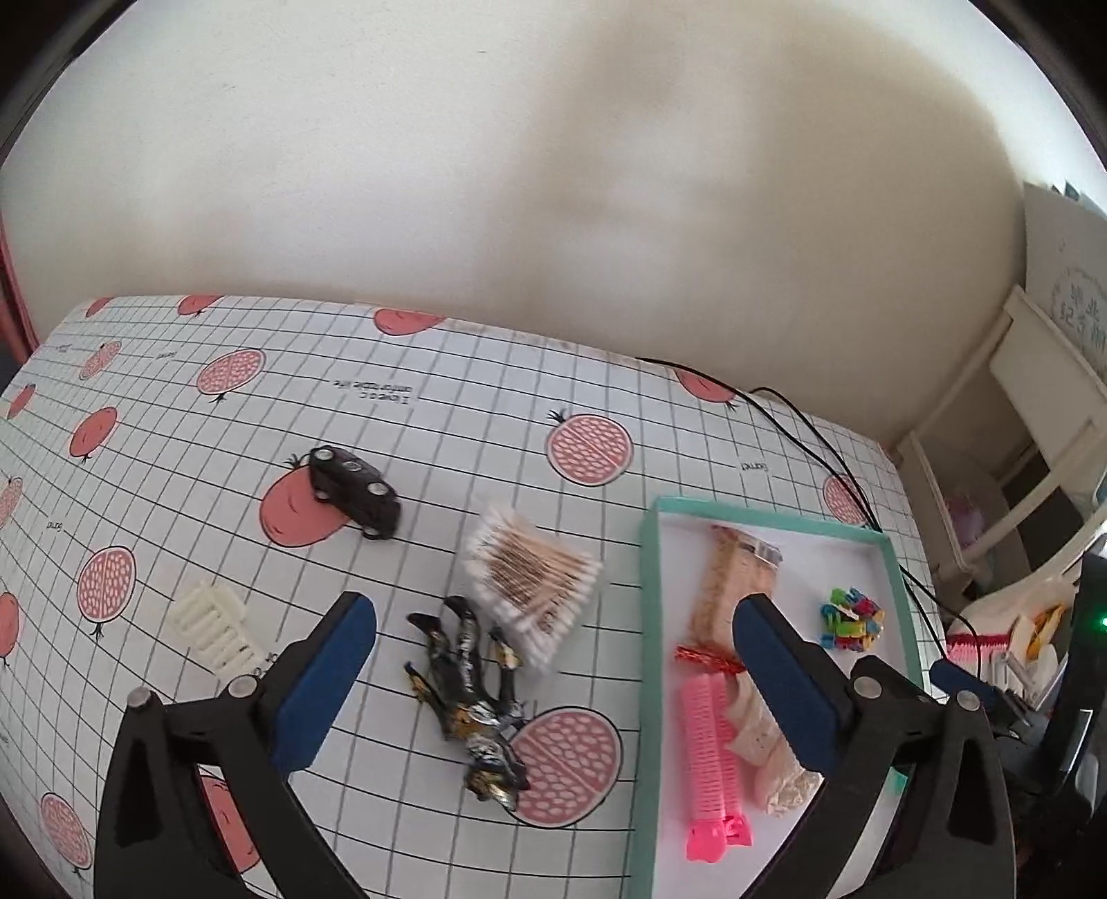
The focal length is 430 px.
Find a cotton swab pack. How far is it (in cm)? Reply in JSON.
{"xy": [529, 577], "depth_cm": 20.6}
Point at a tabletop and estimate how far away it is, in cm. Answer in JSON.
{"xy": [429, 414], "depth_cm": 29.7}
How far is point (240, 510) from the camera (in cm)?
22.1
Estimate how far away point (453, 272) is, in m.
0.403
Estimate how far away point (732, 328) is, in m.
0.410
